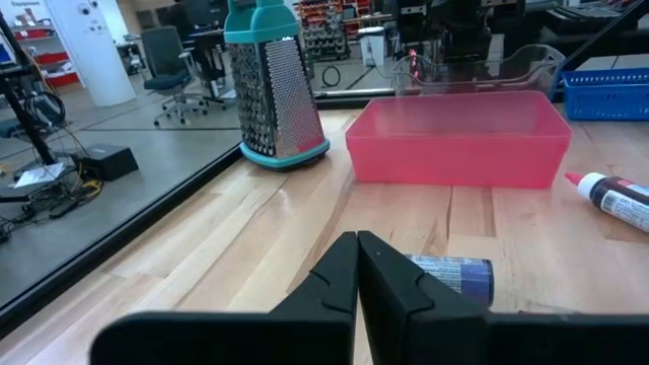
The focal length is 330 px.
Question: is the gripper right of the red squeeze bottle? Yes or no?
Answer: No.

Question: Imagine someone sliding the pink tray near (483, 140) over to the red squeeze bottle. Right or left, in the image?
Answer: Right.

Question: Looking at the frame, which way is the red squeeze bottle from the pink tray near (483, 140), up or down?
Answer: Down.

